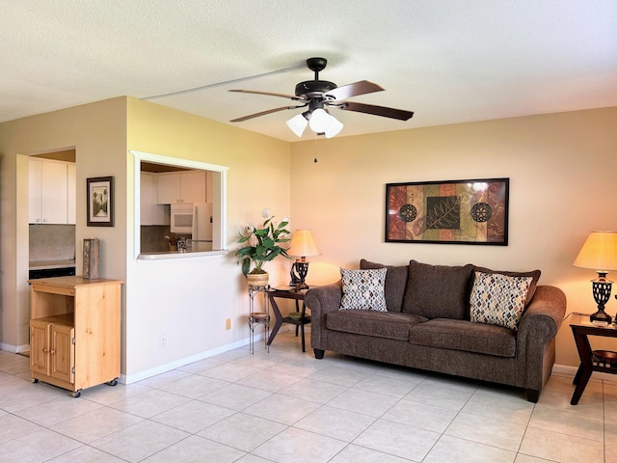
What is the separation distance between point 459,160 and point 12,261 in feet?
15.9

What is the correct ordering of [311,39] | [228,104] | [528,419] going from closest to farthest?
[311,39] → [528,419] → [228,104]

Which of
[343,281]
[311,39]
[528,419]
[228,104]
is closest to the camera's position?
[311,39]

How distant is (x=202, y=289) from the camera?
462cm

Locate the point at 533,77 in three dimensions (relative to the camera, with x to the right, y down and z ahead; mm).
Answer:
(1638, -1119, 3291)

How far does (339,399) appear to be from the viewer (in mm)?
3555

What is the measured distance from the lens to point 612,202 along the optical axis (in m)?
4.08

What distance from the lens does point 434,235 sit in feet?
16.1

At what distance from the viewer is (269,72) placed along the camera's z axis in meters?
3.24

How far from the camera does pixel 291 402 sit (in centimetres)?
348

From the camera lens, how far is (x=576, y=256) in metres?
4.16

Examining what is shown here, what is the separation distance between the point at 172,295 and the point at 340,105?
2.46 metres

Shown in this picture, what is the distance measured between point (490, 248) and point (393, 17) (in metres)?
2.94

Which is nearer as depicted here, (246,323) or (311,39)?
(311,39)

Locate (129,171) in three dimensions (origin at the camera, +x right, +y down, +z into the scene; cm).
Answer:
(-154, -52, 388)

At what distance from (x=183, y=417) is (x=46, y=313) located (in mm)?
1809

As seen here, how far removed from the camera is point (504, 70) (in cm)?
316

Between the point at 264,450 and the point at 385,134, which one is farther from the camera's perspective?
the point at 385,134

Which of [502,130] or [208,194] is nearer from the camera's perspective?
[502,130]

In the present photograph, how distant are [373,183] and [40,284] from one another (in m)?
3.53

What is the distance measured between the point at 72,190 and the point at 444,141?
4.52 metres

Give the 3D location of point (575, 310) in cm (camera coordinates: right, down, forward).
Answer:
(249, 73, 422)

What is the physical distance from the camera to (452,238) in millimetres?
4793
